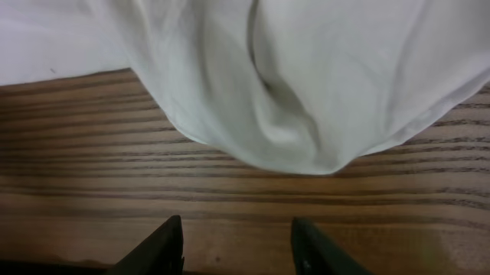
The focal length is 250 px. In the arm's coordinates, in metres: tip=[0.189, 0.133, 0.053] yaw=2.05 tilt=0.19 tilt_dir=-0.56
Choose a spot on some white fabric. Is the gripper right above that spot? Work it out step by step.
White fabric: pixel (302, 83)
Going straight down, the gripper lands at: (258, 151)
Error right in the picture ≈ 0.019 m
Error up in the picture ≈ 0.040 m
Picture right, in the arm's axes = (cos(yaw), sin(yaw)) = (cos(2.05), sin(2.05)) = (-0.461, 0.887)
Picture up, in the arm's axes = (-sin(yaw), cos(yaw)) = (-0.887, -0.461)
Move = error right × picture right + error up × picture up = 0.019 × (-0.461, 0.887) + 0.040 × (-0.887, -0.461) = (-0.044, -0.002) m
Target = tip + move = (0.189, 0.133) + (-0.044, -0.002) = (0.145, 0.131) m
Distance to move = √((-0.044)² + (-0.002)²) = 0.044 m
Lined up (within 0.02 m)? 0.044 ≥ 0.02, so no
